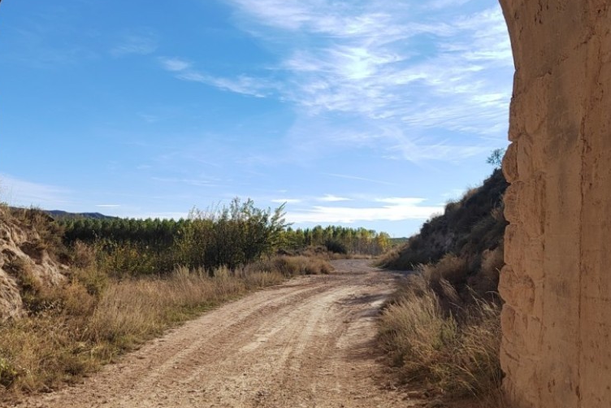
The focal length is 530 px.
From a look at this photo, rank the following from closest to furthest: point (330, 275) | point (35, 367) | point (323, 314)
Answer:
point (35, 367) → point (323, 314) → point (330, 275)

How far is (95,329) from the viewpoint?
27.4 ft

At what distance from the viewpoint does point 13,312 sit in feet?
26.9

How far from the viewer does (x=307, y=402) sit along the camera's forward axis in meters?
5.81

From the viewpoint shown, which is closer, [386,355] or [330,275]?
[386,355]

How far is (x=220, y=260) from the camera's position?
23745mm

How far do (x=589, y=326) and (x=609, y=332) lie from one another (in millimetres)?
224

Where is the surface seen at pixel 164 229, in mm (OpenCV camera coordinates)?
(-9731, 1764, 36382)

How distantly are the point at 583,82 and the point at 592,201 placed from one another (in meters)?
0.78

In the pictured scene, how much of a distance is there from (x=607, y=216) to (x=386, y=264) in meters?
32.8

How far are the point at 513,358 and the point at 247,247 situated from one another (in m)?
20.5

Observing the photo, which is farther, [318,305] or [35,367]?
[318,305]

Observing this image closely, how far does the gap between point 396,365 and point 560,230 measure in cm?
416

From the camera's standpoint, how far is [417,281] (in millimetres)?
13702

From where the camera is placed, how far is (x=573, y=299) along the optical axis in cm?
359

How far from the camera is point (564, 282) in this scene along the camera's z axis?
3736 mm

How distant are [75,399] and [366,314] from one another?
26.4 feet

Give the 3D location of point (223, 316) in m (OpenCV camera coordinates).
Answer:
(-1.83, 2.51, 11.87)

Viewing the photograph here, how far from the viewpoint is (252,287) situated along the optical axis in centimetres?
1793

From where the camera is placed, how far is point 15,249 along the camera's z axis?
9.95m

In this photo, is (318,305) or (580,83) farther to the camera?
(318,305)

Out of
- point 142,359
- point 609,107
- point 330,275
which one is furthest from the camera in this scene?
point 330,275

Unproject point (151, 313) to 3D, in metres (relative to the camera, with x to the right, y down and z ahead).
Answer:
(-3.05, 2.16, 10.48)
